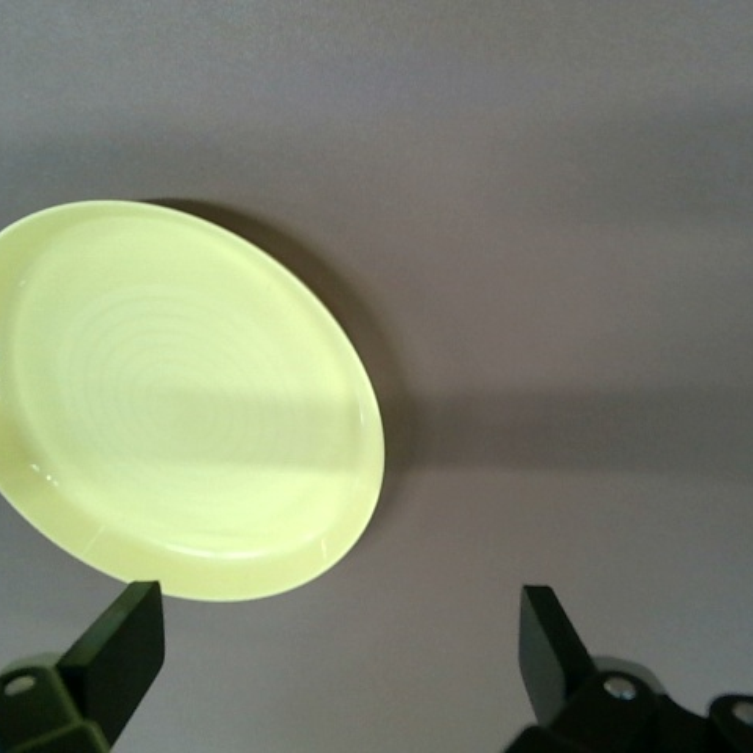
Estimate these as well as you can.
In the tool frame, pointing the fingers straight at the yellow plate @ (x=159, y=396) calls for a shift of 3.4 in left and 1.6 in up.
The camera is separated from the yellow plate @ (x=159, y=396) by 10.1 in.
